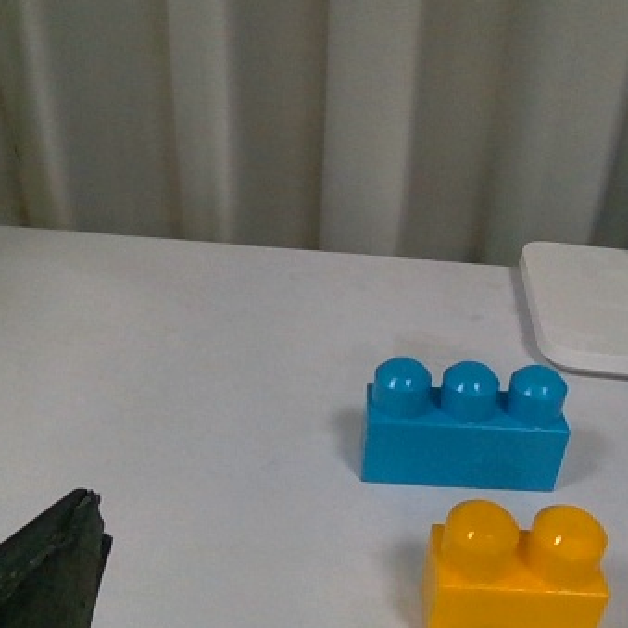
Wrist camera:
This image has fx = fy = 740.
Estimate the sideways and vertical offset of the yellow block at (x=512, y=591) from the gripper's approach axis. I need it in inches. Right 2.2 inches, down 5.5 inches
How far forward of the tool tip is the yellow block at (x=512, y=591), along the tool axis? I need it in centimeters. 12.0 centimeters
